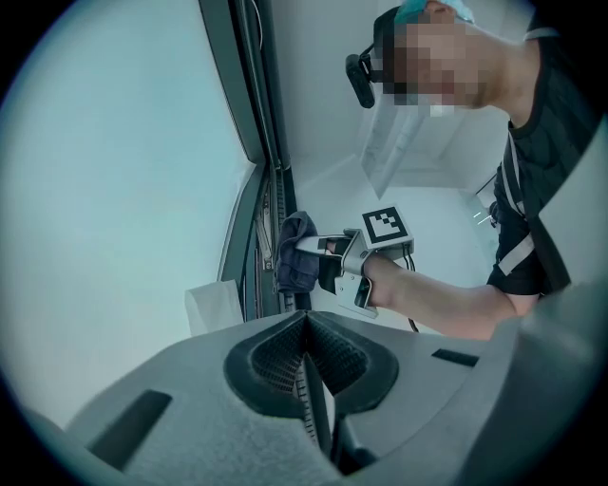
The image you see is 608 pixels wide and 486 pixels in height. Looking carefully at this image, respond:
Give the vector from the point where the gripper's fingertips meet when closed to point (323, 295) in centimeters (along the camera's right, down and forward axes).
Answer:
(3.3, 6.3, 19.1)

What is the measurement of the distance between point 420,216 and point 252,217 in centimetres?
122.1

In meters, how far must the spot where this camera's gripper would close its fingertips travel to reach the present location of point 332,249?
0.129

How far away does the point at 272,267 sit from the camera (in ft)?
0.937

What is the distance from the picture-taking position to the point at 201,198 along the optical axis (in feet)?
0.714

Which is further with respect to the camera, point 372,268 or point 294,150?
point 294,150

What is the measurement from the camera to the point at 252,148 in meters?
0.342

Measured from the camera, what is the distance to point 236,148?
0.309 metres

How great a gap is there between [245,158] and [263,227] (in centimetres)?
22.4

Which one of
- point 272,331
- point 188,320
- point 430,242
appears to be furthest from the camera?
point 430,242

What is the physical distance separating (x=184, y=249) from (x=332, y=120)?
53.0 cm

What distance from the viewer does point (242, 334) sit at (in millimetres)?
69

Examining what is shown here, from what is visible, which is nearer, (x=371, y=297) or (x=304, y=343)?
(x=304, y=343)

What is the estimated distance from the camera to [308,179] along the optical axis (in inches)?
17.48

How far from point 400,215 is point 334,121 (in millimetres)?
417

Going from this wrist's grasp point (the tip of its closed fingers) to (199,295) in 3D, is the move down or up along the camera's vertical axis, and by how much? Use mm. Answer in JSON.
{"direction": "down", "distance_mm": 25}

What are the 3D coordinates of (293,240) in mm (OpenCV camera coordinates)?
(-21, -3, 251)

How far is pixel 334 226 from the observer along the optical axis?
36.9 cm

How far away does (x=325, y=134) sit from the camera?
425 millimetres

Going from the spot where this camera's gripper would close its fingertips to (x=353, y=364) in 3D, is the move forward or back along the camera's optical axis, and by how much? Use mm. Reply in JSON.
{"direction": "back", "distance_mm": 52}

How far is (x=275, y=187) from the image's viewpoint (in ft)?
1.162

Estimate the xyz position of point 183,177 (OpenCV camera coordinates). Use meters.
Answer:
(-0.184, -0.098, 0.169)

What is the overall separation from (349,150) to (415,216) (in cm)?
82.8

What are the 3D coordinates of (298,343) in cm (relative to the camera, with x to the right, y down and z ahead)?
(-0.4, 7.3, 9.2)

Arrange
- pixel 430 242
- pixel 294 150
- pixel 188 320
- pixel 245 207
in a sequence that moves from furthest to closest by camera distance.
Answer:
pixel 430 242 > pixel 294 150 > pixel 245 207 > pixel 188 320

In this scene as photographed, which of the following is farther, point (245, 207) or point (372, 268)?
point (245, 207)

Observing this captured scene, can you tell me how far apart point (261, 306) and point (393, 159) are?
1119 mm
